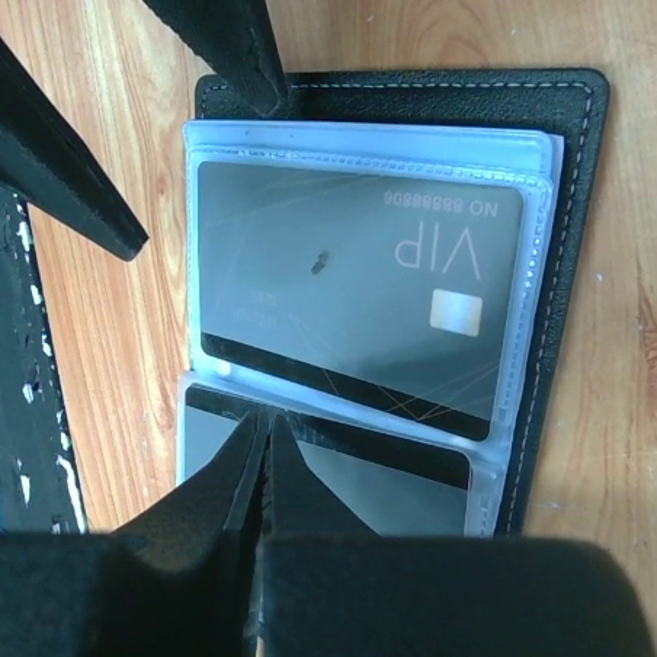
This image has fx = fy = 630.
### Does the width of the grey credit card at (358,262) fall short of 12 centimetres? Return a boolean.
True

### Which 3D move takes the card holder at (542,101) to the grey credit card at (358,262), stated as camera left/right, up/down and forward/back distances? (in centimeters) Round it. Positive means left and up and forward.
[+3, -3, +2]

